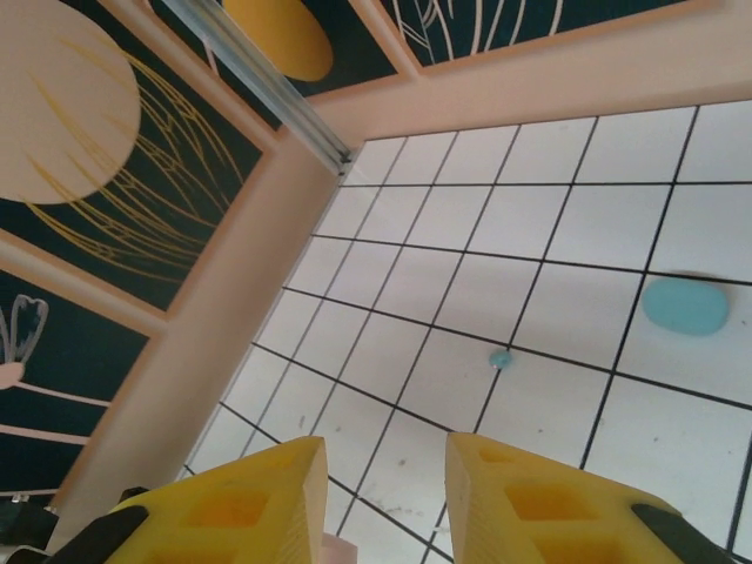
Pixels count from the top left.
To line up with the gripper, the teal case at (684, 306) must be moved to the left in this image.
To get to the spot where the teal earbud at (502, 361) is, the teal case at (684, 306) should go, by the camera's axes, 4.9in left, 2.3in down and 3.4in forward.
